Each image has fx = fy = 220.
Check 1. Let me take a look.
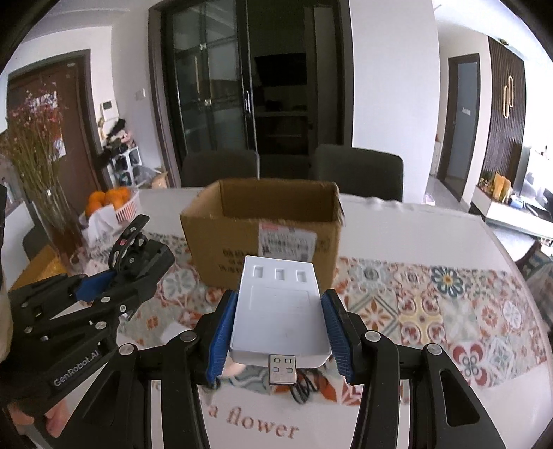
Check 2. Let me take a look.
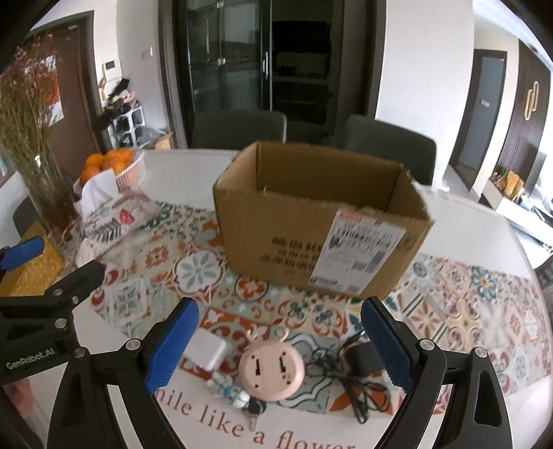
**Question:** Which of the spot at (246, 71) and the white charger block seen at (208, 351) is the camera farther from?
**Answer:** the spot at (246, 71)

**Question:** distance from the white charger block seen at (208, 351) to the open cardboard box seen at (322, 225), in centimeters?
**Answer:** about 18.8cm

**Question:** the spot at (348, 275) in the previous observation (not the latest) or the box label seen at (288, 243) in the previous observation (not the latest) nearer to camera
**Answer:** the box label seen at (288, 243) in the previous observation (not the latest)

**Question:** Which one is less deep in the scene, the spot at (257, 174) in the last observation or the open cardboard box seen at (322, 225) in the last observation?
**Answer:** the open cardboard box seen at (322, 225) in the last observation

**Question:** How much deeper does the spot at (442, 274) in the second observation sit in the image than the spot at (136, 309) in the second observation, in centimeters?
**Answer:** about 4.2cm

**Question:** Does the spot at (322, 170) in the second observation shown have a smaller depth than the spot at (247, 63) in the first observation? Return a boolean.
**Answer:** true

